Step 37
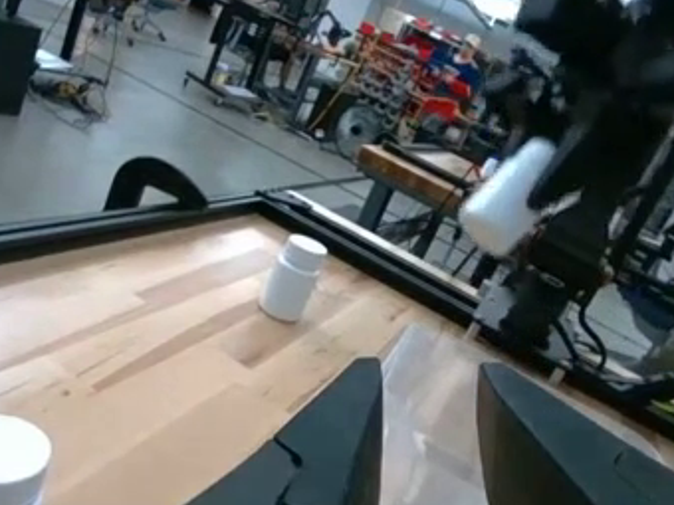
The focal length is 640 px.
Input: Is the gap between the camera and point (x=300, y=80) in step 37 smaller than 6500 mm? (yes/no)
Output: Yes.
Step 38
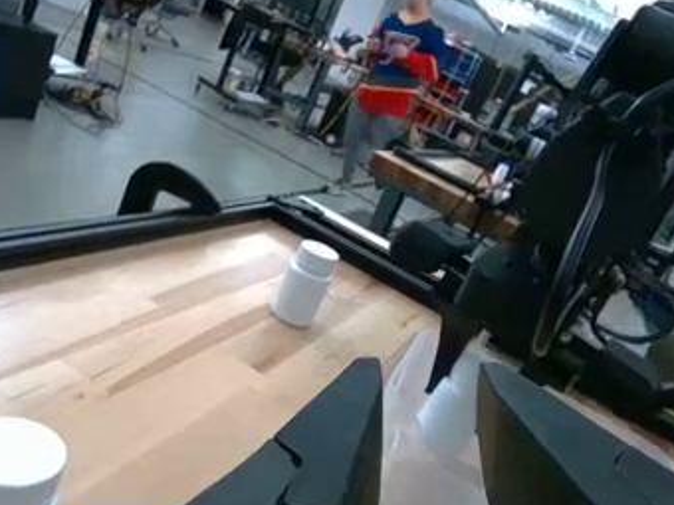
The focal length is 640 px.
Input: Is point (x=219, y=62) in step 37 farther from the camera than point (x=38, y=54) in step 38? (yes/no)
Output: Yes.
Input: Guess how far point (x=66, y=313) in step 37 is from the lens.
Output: Approximately 477 mm.
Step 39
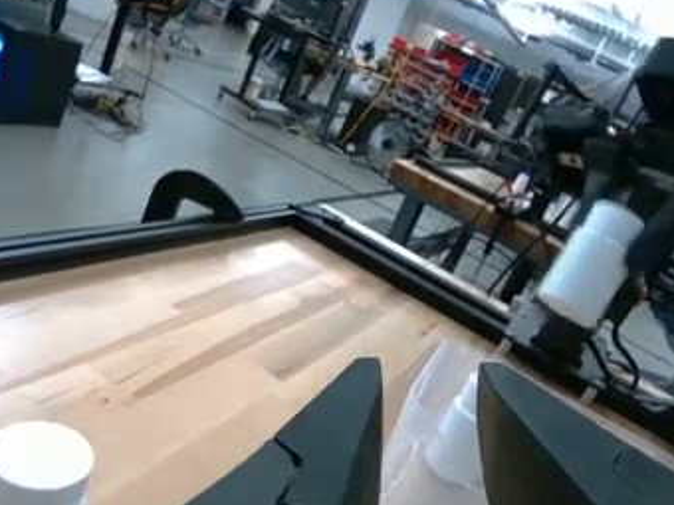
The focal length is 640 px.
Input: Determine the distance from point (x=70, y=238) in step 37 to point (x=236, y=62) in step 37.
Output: Approximately 4584 mm.
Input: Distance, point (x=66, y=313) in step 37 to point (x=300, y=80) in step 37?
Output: Approximately 4491 mm.
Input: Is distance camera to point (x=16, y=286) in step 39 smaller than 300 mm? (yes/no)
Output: No.
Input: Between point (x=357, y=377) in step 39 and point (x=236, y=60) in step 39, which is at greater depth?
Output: Point (x=236, y=60) in step 39.
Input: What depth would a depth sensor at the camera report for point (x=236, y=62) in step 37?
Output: Approximately 4905 mm.
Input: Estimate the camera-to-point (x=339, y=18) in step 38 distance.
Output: Approximately 4893 mm.
